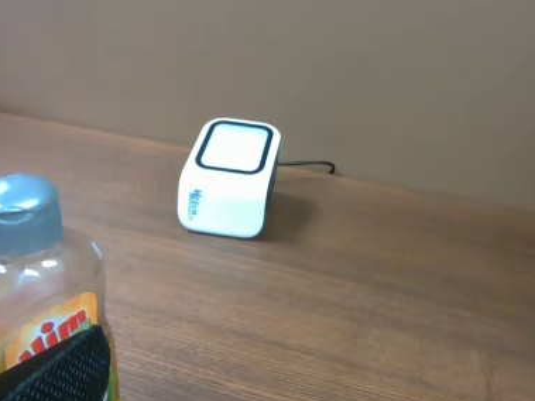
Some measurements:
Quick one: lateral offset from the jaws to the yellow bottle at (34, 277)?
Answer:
128 mm to the left
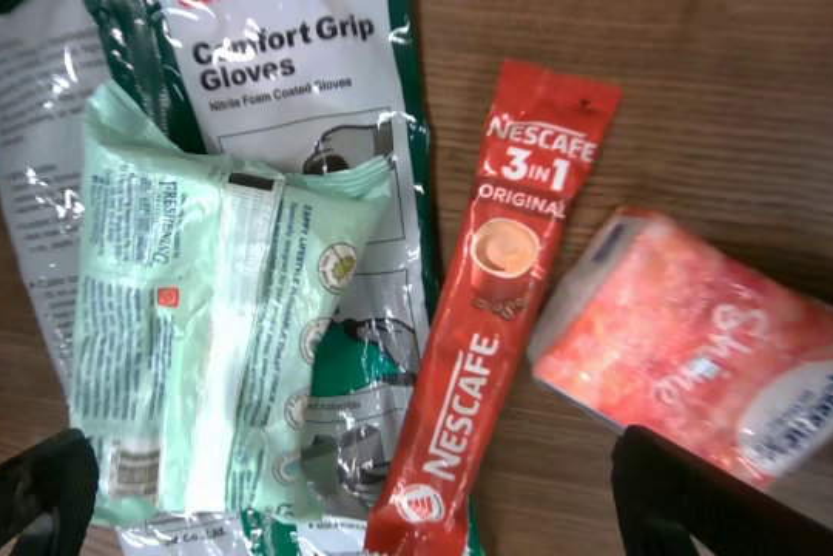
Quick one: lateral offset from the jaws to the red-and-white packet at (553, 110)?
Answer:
53 mm to the right
